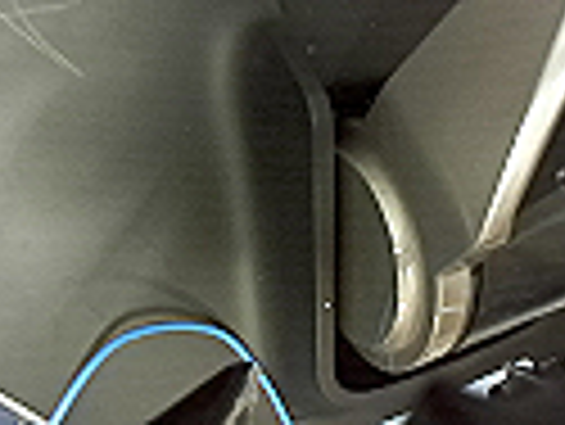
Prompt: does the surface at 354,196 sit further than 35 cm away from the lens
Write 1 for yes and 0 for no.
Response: 0

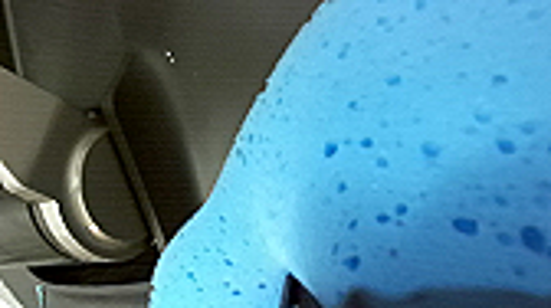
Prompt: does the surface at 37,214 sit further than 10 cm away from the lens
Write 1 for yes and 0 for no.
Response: 1

